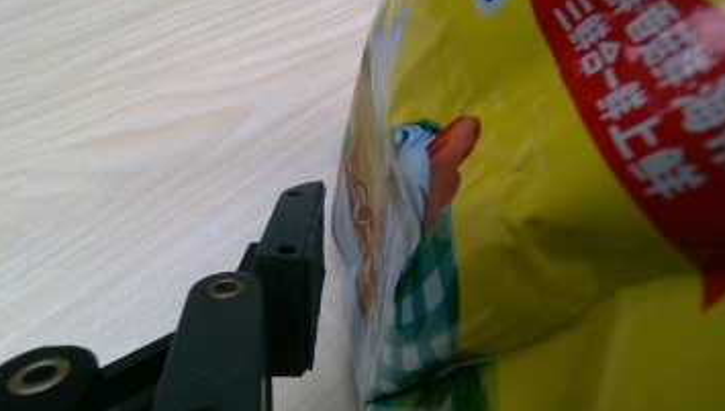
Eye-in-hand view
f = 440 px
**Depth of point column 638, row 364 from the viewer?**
Approximately 37 millimeters.

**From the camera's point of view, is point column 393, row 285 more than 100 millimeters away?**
No

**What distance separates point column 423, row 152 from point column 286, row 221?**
It's about 42 millimeters.

